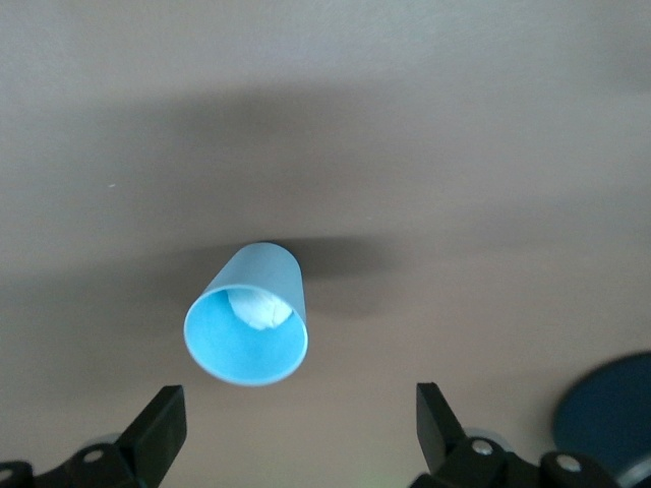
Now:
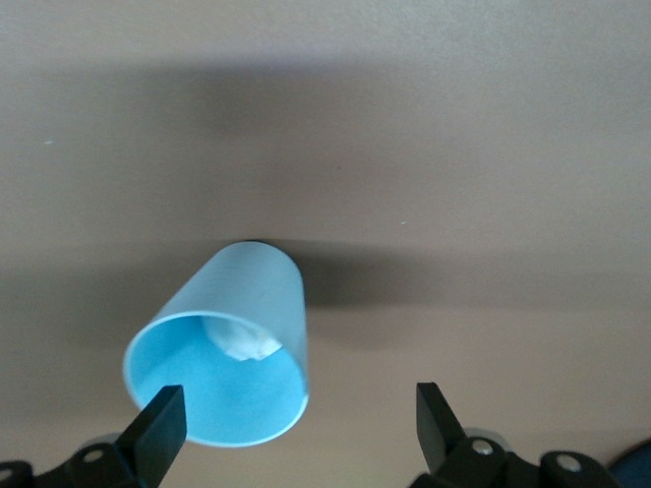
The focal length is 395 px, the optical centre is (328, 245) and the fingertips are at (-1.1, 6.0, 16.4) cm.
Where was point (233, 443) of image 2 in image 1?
[259, 381]
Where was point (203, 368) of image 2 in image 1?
[234, 336]
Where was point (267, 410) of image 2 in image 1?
[280, 360]
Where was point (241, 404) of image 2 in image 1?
[262, 357]
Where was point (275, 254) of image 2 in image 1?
[280, 250]
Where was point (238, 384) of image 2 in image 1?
[259, 345]
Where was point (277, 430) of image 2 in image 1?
[288, 371]
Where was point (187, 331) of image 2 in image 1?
[220, 311]
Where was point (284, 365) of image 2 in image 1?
[291, 328]
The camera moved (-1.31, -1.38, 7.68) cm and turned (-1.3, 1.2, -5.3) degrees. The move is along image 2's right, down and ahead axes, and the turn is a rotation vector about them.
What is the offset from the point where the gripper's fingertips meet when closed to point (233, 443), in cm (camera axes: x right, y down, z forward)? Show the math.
Same point in image 1: (259, 381)
Lens distortion: small
Without the rotation = (259, 381) rotated by (1.3, -1.2, 5.3) degrees = (239, 364)
Disparity in y = 364 − 443 = -79 px
Pixels from centre = 364 − 245 = 119 px
Depth = (focal length × move down − pixels from centre × move ahead) ÷ disparity = (395 × (-1.38) − 119 × 7.68) ÷ (-79) = (-545.1 − 913.92) ÷ (-79) = -1459.02 ÷ (-79) = 18.5 cm
Right of the camera = (x − centre x) × depth ÷ focal length = (233 − 328) × 18.5 ÷ 395 = -4.4 cm
Down from the camera = (y − centre y) × depth ÷ focal length = (443 − 245) × 18.5 ÷ 395 = 9.3 cm
From the fingertips = (right, down, depth) − fingertips = (-4.4, 9.3, 18.5) − (-1.1, 6.0, 16.4) = (-3.3, 3.3, 2.1) cm
Would the fingertips close on that exact spot? no
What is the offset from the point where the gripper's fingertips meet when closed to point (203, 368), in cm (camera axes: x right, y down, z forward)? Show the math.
Same point in image 1: (234, 336)
Lens distortion: small
Without the rotation = (234, 336) rotated by (1.3, -1.2, 5.3) degrees = (218, 318)
Disparity in y = 318 − 368 = -50 px
Pixels from centre = 318 − 245 = 73 px
Depth = (focal length × move down − pixels from centre × move ahead) ÷ disparity = (395 × (-1.38) − 73 × 7.68) ÷ (-50) = (-545.1 − 560.64) ÷ (-50) = -1105.74 ÷ (-50) = 22.1 cm
Right of the camera = (x − centre x) × depth ÷ focal length = (203 − 328) × 22.1 ÷ 395 = -7.0 cm
Down from the camera = (y − centre y) × depth ÷ focal length = (368 − 245) × 22.1 ÷ 395 = 6.9 cm
From the fingertips = (right, down, depth) − fingertips = (-7.0, 6.9, 22.1) − (-1.1, 6.0, 16.4) = (-5.9, 0.9, 5.7) cm
Would the fingertips close on that exact spot? no
